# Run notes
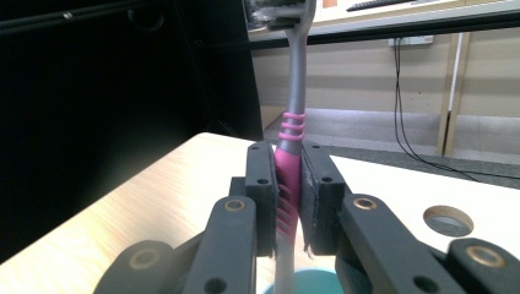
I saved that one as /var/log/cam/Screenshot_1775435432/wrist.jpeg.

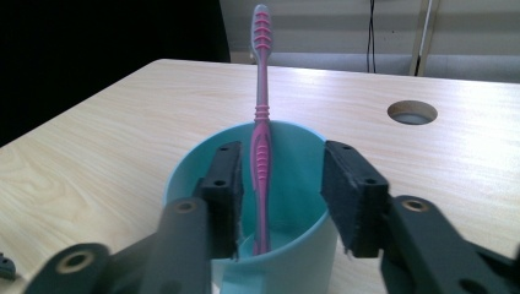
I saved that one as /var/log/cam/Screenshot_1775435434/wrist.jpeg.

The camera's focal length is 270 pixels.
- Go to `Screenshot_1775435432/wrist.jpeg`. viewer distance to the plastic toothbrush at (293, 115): 3.7 inches
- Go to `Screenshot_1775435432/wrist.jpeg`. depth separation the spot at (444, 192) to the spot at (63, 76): 28.4 inches
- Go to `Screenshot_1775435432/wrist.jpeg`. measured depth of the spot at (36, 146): 40.5 inches
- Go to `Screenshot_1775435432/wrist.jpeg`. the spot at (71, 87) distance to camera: 43.5 inches
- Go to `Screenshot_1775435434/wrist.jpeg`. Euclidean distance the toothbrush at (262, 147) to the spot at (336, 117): 7.6 inches
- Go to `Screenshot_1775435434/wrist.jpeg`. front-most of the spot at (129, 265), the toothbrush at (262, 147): the spot at (129, 265)
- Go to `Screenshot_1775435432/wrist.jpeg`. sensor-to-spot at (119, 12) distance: 48.9 inches
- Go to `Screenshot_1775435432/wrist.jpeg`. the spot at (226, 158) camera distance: 22.2 inches
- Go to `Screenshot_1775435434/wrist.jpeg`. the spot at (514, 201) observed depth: 7.8 inches
